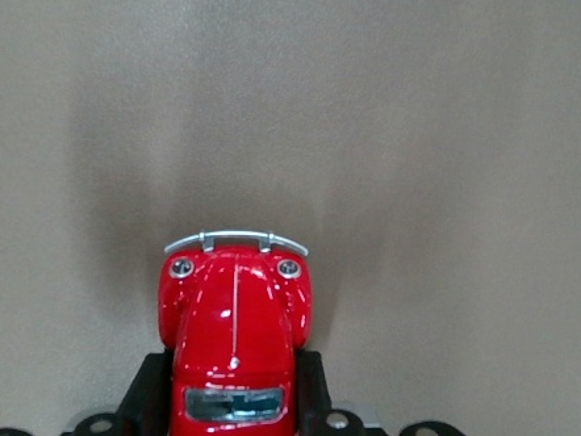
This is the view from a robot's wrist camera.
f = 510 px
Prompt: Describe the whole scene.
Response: A shiny red toy car with a silver bumper and round headlights sits between the black jaws of a gripper at the bottom of the view. Around it is a plain grey-beige surface with soft shadows spreading out from the car. Nothing else is on the surface.

Prompt: Depth estimate for the spot at pixel (204, 152), please. Answer in cm.
Response: ~15.5 centimeters

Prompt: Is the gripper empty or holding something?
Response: Holding something

Prompt: Figure out whether the beetle toy near (234, 326) or the spot at pixel (304, 162) is nearer the camera.
Response: The beetle toy near (234, 326)

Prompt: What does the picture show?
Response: A red toy car, seen from above, between black gripper jaws over a plain grey-beige surface.

